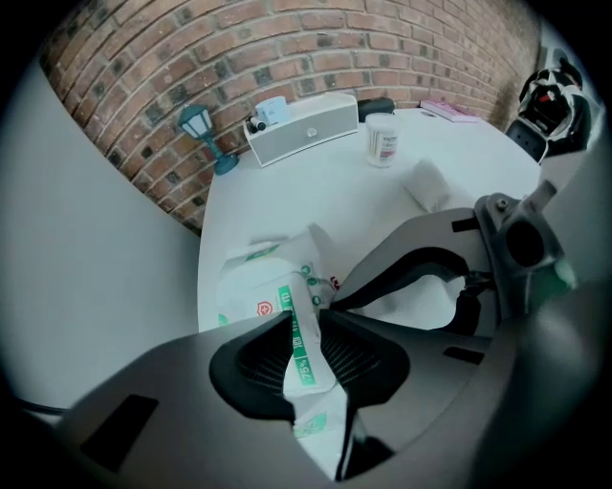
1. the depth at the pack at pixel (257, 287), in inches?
4.8 inches.
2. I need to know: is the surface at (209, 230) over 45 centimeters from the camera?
No.
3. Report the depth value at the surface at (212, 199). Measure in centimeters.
Its depth is about 28.2 centimeters.
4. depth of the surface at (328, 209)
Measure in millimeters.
It's about 195 millimeters away.
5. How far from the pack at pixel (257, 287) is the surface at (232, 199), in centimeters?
Straight line: 21.2 centimeters.
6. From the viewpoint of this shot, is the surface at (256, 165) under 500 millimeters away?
Yes.
